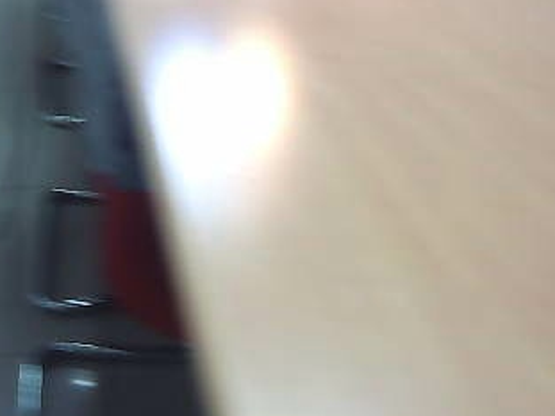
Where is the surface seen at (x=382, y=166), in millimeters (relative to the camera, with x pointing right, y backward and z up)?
(71, -547, 28)

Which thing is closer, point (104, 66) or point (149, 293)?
point (104, 66)

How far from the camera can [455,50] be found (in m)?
0.775

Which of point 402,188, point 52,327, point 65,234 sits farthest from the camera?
point 65,234

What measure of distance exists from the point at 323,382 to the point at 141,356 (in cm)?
114.1

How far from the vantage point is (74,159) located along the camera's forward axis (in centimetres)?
206.9

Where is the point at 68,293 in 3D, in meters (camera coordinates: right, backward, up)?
(-0.412, -1.605, -0.169)

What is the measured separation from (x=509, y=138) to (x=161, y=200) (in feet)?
0.905

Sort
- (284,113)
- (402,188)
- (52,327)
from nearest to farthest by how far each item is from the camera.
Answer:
(402,188) < (284,113) < (52,327)

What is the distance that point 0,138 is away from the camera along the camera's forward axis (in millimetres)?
2126

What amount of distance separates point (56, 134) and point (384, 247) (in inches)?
72.90

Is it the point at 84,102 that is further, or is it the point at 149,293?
the point at 149,293

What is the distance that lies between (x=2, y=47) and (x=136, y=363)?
5.336 ft

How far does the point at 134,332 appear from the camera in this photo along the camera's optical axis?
4.986ft

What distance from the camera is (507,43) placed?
2.647ft

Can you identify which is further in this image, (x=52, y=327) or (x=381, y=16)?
(x=52, y=327)

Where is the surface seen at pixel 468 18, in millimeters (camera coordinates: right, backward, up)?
(206, -870, 205)

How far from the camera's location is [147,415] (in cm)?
135.4

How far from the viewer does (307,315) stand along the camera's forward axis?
1.316 feet

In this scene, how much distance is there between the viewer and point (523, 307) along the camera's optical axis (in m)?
0.424

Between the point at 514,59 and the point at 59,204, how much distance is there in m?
1.322

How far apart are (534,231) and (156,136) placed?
25.4 centimetres

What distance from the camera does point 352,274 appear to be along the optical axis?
0.436 metres
